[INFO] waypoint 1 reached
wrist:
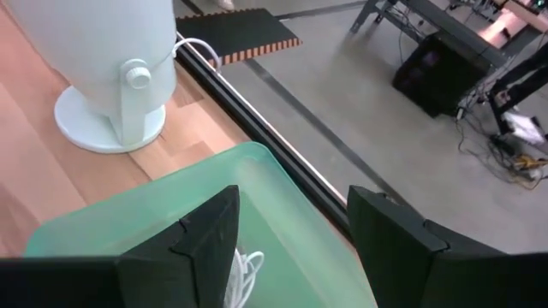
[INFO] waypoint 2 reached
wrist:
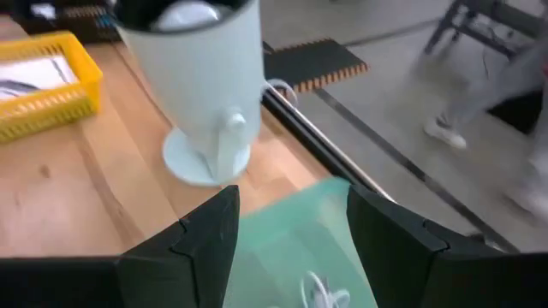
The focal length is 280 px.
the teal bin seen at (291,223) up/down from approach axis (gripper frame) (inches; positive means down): 4.8
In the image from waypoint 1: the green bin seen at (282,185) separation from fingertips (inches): 6.1
